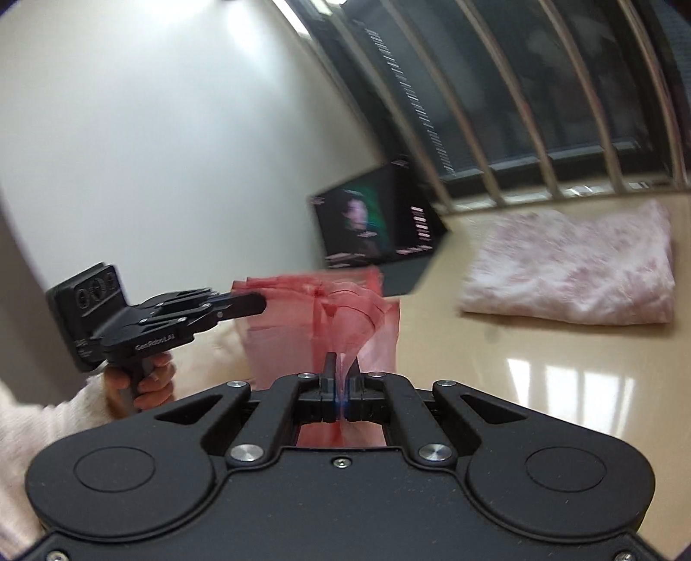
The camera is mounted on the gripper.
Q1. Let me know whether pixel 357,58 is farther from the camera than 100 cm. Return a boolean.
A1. False

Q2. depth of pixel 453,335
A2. 36.7 cm from the camera.

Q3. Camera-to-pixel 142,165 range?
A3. That's 57.4 cm.

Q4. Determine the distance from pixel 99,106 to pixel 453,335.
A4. approx 83.5 cm

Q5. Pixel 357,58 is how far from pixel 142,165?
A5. Around 58.1 cm, point to point.

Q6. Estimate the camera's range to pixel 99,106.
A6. It's roughly 49.7 cm from the lens.

